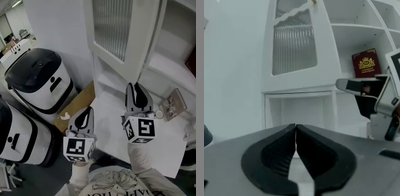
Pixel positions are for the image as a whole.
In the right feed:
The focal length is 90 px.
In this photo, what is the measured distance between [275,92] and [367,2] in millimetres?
866

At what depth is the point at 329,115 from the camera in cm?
44.1

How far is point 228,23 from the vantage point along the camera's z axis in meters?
0.670

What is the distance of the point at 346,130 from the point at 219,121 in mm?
996

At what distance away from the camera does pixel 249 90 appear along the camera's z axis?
2.118ft

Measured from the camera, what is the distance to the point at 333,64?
0.832 ft

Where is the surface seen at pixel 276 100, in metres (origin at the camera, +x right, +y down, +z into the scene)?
(-0.134, 0.014, 0.495)

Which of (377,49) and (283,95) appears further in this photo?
(377,49)

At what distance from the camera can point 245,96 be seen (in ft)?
2.124

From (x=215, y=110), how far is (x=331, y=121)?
912mm

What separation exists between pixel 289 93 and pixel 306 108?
0.264 m

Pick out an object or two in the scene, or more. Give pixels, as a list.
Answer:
- door (294, 44)

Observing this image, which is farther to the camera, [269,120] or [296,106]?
[296,106]

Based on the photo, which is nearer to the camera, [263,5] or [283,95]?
[283,95]

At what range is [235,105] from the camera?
650mm

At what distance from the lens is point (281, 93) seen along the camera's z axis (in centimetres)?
37.5

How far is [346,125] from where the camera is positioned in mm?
620

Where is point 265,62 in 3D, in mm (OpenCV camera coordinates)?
(-157, -150, 364)
